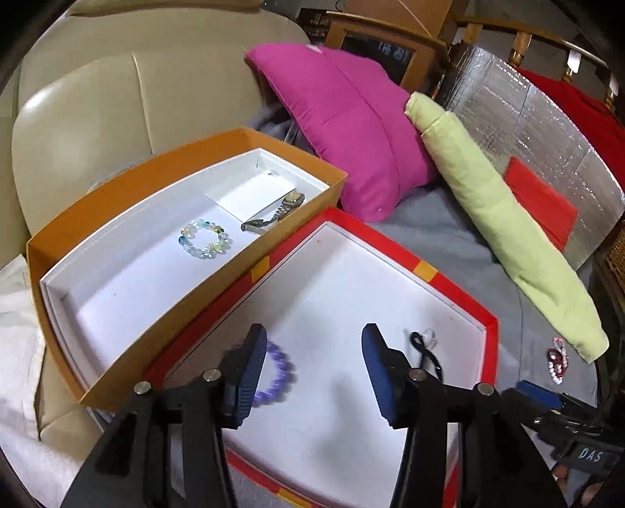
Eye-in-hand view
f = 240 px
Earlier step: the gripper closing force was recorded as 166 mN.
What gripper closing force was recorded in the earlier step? The recorded gripper closing force was 166 mN.
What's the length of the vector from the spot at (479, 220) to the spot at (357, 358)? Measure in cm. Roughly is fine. 37 cm
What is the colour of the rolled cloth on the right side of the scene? The rolled cloth is pale yellow-green.
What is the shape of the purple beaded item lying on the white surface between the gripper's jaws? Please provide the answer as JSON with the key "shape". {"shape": "ring"}
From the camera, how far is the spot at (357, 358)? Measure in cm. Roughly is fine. 20 cm
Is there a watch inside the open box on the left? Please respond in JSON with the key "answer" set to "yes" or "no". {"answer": "yes"}
